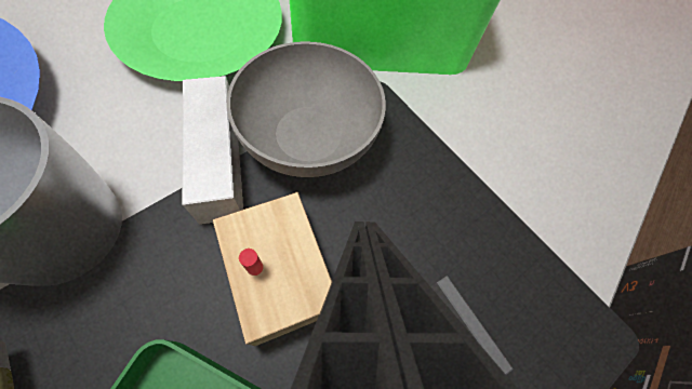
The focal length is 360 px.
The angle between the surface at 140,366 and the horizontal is 89 deg.
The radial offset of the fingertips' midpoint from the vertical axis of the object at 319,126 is 4.5 inches.
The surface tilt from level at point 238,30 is 0 deg.
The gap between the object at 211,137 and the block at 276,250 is 0.3 inches.
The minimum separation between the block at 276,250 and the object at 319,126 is 0.5 inches.
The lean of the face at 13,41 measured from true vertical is 61 deg.
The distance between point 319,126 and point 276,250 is 4.5 inches.
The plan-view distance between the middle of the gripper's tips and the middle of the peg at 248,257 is 2.3 inches.
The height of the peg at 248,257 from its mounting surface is 0.9 inches.
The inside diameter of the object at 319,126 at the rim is 4.1 inches.
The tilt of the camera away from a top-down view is 25 deg.
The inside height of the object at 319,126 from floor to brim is 1.6 inches.
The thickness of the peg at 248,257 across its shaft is 0.4 inches.
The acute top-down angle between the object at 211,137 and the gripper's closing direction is 79 deg.
